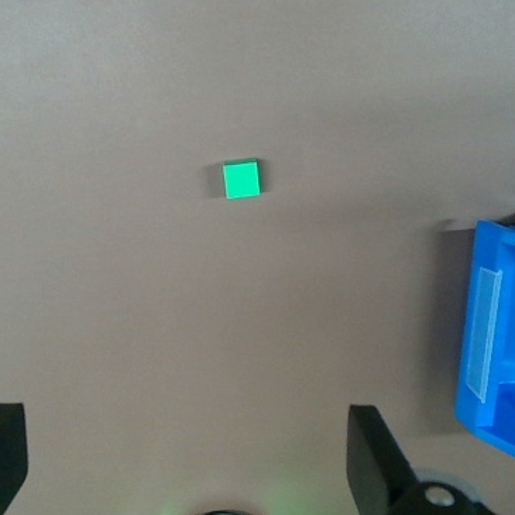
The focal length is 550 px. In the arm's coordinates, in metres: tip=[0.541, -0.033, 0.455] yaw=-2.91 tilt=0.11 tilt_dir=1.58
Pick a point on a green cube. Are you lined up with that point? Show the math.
Green cube: at (240, 172)
Going straight down, the gripper lands at: (222, 209)
Offset right in the image ≈ 0.020 m
Offset up in the image ≈ 0.042 m
Image right, in the arm's axes = (cos(yaw), sin(yaw)) = (cos(-2.91), sin(-2.91)) = (-0.973, -0.230)
Image up, in the arm's axes = (-sin(yaw), cos(yaw)) = (0.230, -0.973)
Move = offset right × image right + offset up × image up = 0.020 × (-0.973, -0.230) + 0.042 × (0.230, -0.973) = (-0.010, -0.045) m
Target = tip + move = (0.541, -0.033) + (-0.010, -0.045) = (0.531, -0.078) m
Distance to move = √((-0.010)² + (-0.045)²) = 0.046 m
Lined up (within 0.02 m)? 0.046 ≥ 0.02, so no
